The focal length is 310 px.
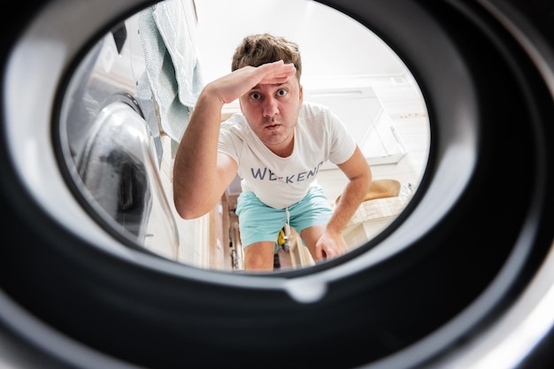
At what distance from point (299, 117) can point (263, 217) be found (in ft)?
1.36

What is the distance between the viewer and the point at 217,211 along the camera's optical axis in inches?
84.0

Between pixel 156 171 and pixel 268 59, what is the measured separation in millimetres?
545

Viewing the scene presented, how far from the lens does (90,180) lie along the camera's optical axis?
1.35ft

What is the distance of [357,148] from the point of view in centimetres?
127

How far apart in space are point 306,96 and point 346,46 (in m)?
0.43

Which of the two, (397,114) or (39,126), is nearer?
(39,126)

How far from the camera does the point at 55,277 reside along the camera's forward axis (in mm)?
201

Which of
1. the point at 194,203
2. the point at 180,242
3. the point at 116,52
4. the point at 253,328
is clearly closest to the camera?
the point at 253,328

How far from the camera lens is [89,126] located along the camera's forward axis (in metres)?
0.43

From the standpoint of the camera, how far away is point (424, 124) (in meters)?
2.23

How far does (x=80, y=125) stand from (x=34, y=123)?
0.60ft

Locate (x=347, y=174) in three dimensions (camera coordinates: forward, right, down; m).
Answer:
(1.27, 0.29, -0.04)

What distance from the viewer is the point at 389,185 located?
1.90 meters

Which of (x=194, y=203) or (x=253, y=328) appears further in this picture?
(x=194, y=203)

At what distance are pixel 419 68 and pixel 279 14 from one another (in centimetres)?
178

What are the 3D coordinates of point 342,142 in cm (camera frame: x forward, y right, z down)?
(118, 25, -16)

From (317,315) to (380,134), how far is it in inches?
84.0

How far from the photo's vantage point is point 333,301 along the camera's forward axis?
225mm

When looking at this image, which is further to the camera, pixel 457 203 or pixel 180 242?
pixel 180 242

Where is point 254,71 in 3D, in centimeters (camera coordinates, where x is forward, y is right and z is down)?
(81, -6, -29)

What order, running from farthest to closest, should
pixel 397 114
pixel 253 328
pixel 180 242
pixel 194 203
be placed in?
1. pixel 397 114
2. pixel 180 242
3. pixel 194 203
4. pixel 253 328

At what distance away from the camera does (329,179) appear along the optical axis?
196 centimetres
